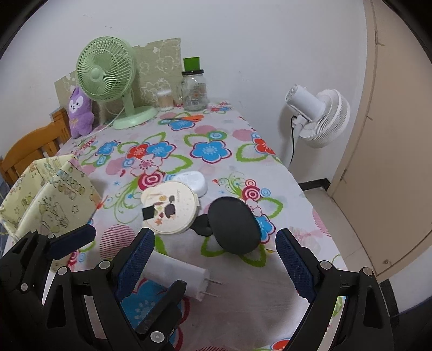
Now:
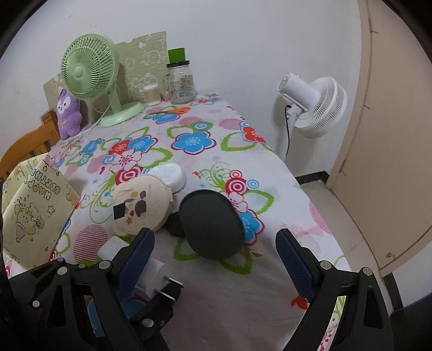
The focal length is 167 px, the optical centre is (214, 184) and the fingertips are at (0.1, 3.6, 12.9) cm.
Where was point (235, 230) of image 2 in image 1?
[253, 231]
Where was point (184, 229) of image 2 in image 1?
[212, 229]
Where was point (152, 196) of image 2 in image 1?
[180, 201]
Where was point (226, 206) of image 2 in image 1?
[246, 211]
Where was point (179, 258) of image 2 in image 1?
[207, 255]
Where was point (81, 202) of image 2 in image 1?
[104, 203]
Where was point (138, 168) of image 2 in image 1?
[160, 173]
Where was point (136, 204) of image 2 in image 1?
[165, 207]
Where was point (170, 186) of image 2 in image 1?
[196, 193]
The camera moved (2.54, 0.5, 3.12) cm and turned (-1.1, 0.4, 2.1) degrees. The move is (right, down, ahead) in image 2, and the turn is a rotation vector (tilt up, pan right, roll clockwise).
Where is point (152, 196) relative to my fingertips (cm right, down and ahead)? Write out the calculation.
Match in image 1: (180, 201)
Lens distortion: too large to triangulate
Depth by eye: about 17.3 cm
Right of the camera: about -6.8 cm
Down from the camera: about 1.3 cm
From the fingertips = (right, down, depth) - fingertips = (-6.8, 1.3, 17.3) - (0.1, 3.6, 12.9) = (-6.9, -2.3, 4.4) cm
Between the fingers? no
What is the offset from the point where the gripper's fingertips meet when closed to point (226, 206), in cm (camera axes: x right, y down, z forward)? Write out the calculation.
Match in image 1: (246, 211)
Lens distortion: small
Without the rotation = (246, 211) rotated by (1.1, -0.4, -2.1) degrees = (246, 207)
Shift in x = 246 - 226 = 20 px
Pixels from centre = 246 - 214 = 32 px
Depth = (focal length * move right - pixels from centre * move ahead) / shift = (167 * 2.54 - 32 * 3.12) / 20 = (424.18 - 99.84) / 20 = 324.34 / 20 = 16.2 cm
Right of the camera = (x - centre x) * depth / focal length = (226 - 214) * 16.2 / 167 = 1.2 cm
Down from the camera = (y - centre y) * depth / focal length = (206 - 184) * 16.2 / 167 = 2.1 cm
From the fingertips = (right, down, depth) - fingertips = (1.2, 2.1, 16.2) - (0.1, 3.6, 12.9) = (1.1, -1.5, 3.3) cm
Between the fingers? no
